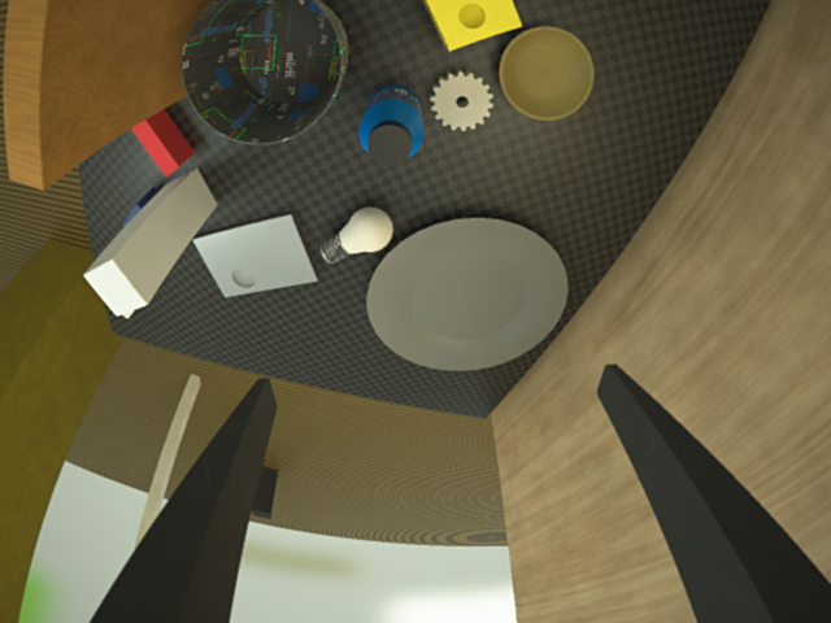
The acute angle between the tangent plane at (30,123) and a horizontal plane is 0 degrees.
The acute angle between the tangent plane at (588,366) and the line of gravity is 0 degrees.
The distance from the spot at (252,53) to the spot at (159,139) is 11.6cm.
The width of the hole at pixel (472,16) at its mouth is 2.0cm.
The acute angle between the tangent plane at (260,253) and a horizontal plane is 0 degrees.
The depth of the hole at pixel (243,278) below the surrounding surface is 0.5cm.
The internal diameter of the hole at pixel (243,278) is 2.9cm.
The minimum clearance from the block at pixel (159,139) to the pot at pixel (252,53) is 8.8cm.
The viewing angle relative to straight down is 43 degrees.
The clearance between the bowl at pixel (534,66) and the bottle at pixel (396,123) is 7.0cm.
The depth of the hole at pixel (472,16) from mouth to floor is 1.0cm.
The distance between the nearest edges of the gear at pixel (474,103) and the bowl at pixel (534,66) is 0.9cm.
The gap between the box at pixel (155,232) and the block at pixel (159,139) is 1.3cm.
